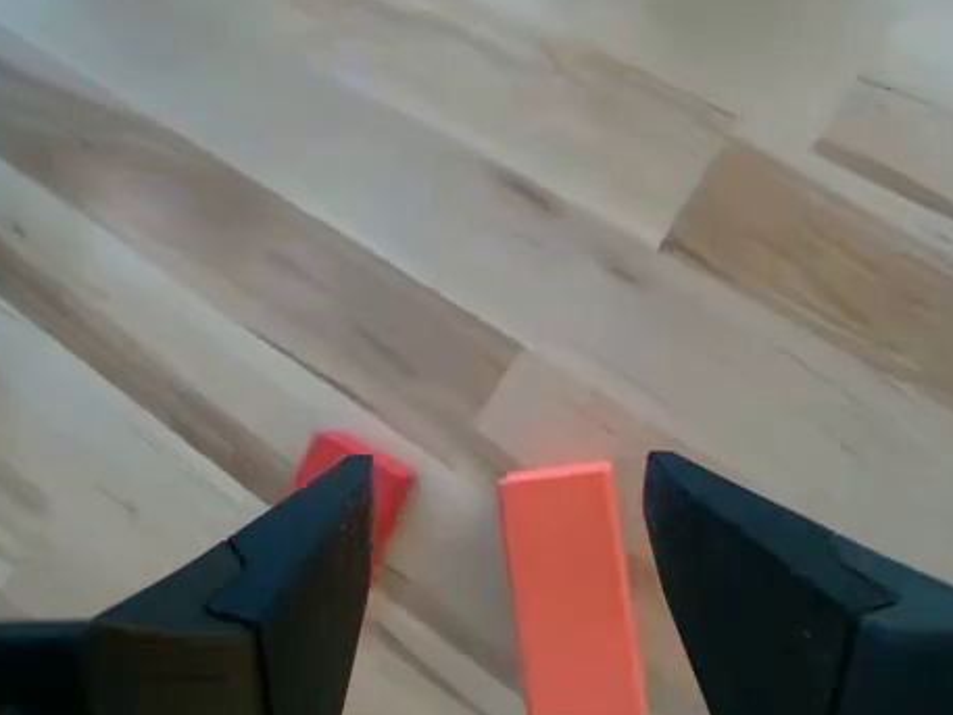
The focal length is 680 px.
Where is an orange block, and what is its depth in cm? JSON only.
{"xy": [557, 501], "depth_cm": 16.8}
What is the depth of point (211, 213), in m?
0.234
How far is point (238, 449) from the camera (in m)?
0.225
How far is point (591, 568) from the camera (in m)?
0.165
